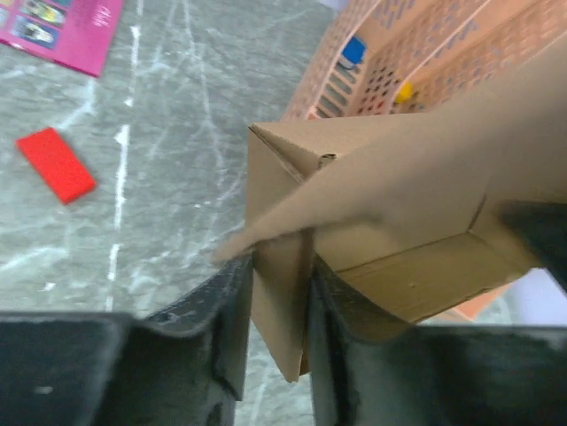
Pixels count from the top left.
1. Which way, left or right, should the robot turn its wrist to bring the red block at pixel (44, 148) to the middle of the picture?
left
2. To slide the red block at pixel (44, 148) away from the centre of the photo, which side of it should I push, left or right?
right
3. If your eyes travel up the frame, which of the pink booklet or the red block at pixel (44, 148) is the final one they meet?
the pink booklet
4. When the gripper slides sideways to push the pink booklet, which side of the gripper trails, right or left, from the camera's view?
right
